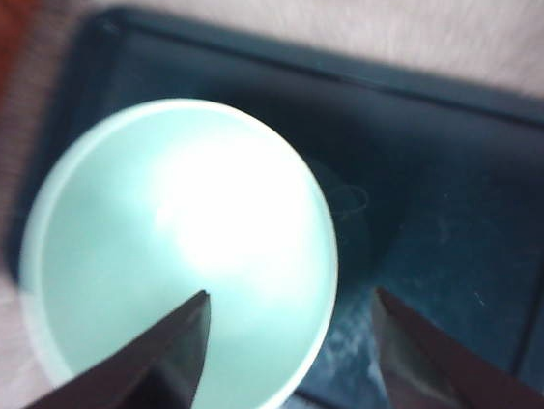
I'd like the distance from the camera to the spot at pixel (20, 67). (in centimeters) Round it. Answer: 26
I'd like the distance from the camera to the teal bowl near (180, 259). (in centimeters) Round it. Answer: 21
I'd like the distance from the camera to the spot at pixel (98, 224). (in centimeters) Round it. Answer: 19
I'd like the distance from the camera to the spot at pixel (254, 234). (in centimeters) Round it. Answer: 20
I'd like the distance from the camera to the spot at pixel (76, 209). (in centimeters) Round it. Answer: 18
